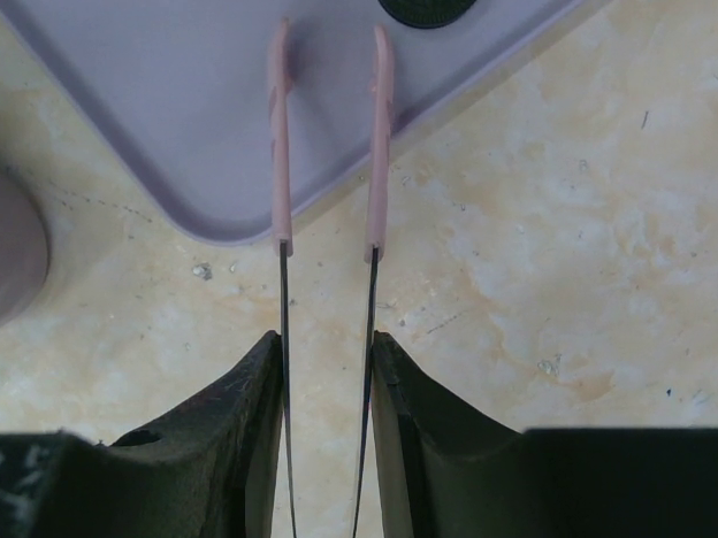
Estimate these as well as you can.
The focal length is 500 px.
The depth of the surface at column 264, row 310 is 23.5 cm.
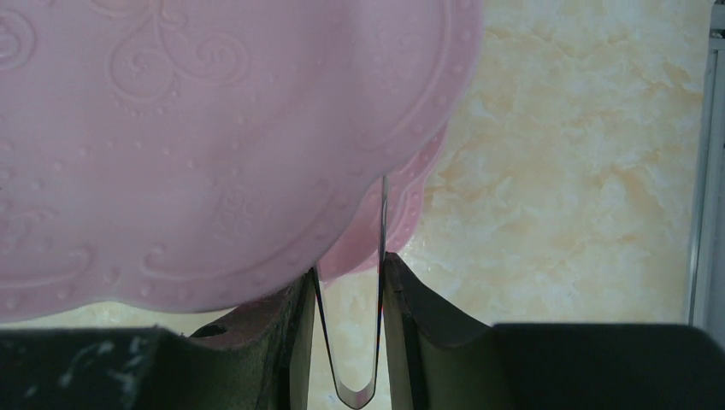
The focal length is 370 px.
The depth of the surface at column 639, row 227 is 31.8 cm.
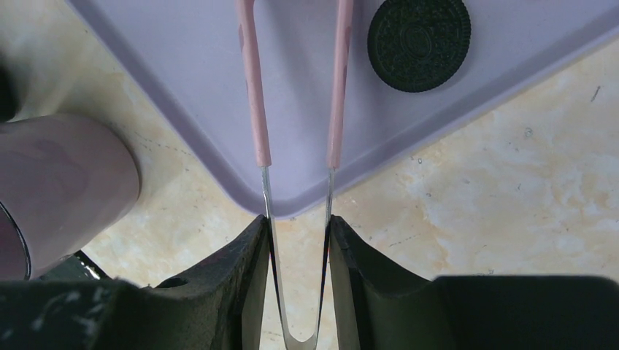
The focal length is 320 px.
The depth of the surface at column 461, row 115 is 16.3 cm.
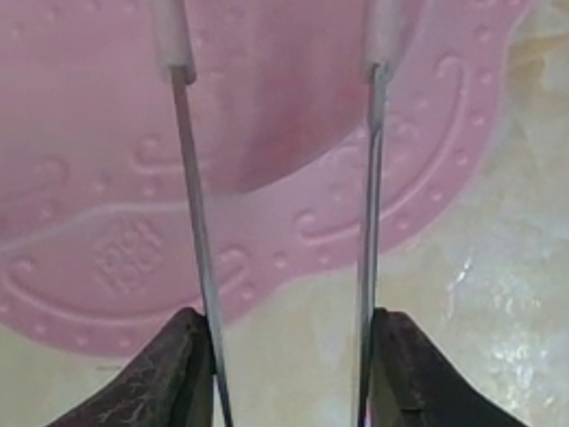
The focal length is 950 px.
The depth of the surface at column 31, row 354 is 29.6 cm.
